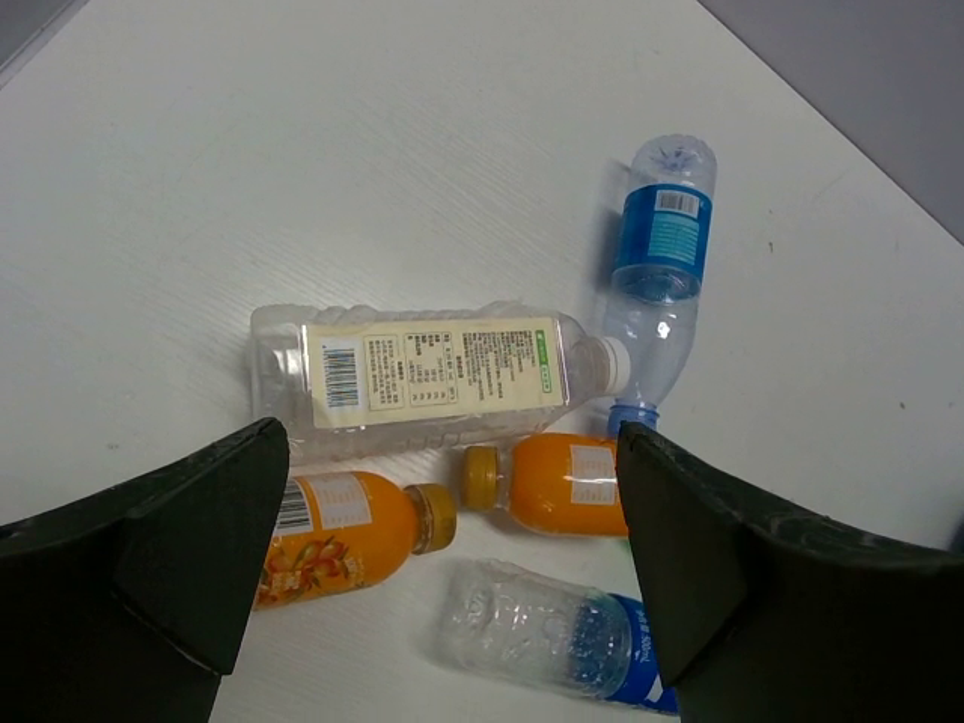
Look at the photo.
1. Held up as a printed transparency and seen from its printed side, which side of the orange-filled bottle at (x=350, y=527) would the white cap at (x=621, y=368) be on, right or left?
Right.
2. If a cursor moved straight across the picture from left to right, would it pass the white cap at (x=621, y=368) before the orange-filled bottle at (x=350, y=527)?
No.
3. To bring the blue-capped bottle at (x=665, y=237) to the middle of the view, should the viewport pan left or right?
Right.
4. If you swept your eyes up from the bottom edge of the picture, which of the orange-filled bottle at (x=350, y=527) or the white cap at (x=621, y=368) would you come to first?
The orange-filled bottle.
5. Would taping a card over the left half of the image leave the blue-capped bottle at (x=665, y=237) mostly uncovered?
Yes.
